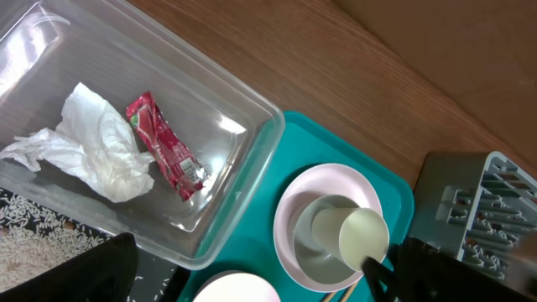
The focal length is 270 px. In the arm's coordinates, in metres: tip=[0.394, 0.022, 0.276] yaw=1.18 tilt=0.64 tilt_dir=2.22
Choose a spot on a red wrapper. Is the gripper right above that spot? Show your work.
Red wrapper: at (164, 145)
Spot straight below the gripper: (194, 195)
Offset right in the picture ≈ -0.036 m
Offset up in the picture ≈ 0.060 m
Picture right, in the arm's axes = (cos(yaw), sin(yaw)) = (cos(1.18), sin(1.18)) = (0.381, 0.925)
Picture up, in the arm's axes = (-sin(yaw), cos(yaw)) = (-0.925, 0.381)
Move = offset right · picture right + offset up · picture up = -0.036 · (0.381, 0.925) + 0.060 · (-0.925, 0.381) = (-0.069, -0.010) m
New position = tip + move = (0.394, 0.022) + (-0.069, -0.010) = (0.325, 0.012) m
Distance to move = √((-0.069)² + (-0.010)²) = 0.070 m
Lined up (within 0.02 m)? 0.070 ≥ 0.02, so no
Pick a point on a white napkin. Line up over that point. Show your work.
White napkin: at (93, 151)
Spot straight below the gripper: (194, 195)
Offset right in the picture ≈ -0.106 m
Offset up in the picture ≈ 0.048 m
Picture right, in the arm's axes = (cos(yaw), sin(yaw)) = (cos(1.18), sin(1.18)) = (0.381, 0.925)
Picture up, in the arm's axes = (-sin(yaw), cos(yaw)) = (-0.925, 0.381)
Move = offset right · picture right + offset up · picture up = -0.106 · (0.381, 0.925) + 0.048 · (-0.925, 0.381) = (-0.085, -0.080) m
New position = tip + move = (0.394, 0.022) + (-0.085, -0.080) = (0.309, -0.058) m
Distance to move = √((-0.085)² + (-0.080)²) = 0.117 m
Lined up already (within 0.02 m)? 0.117 ≥ 0.02, so no
